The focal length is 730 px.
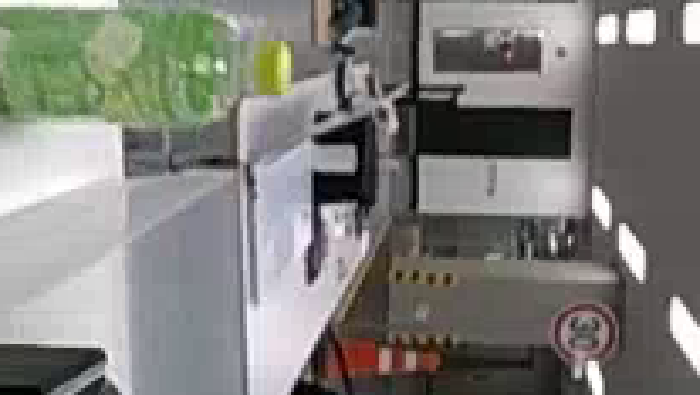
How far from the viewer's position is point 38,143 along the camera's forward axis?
465mm

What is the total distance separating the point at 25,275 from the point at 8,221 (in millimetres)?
114

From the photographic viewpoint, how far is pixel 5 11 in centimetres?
39.1

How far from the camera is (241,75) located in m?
0.41

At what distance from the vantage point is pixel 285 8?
13.485 feet

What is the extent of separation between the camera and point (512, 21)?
931.2 centimetres

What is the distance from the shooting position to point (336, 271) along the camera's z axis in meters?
1.89

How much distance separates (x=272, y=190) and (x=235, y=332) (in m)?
0.77

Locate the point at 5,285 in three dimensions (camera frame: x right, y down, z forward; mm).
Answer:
(-133, 33, 310)

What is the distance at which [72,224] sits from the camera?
40.6 centimetres

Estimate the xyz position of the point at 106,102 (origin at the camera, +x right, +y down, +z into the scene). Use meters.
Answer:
(-0.121, -0.049, 0.383)

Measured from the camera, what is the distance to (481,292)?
8.76m

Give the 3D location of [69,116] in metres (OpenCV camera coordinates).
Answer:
(-0.144, -0.043, 0.398)

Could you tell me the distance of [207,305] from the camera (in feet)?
1.82
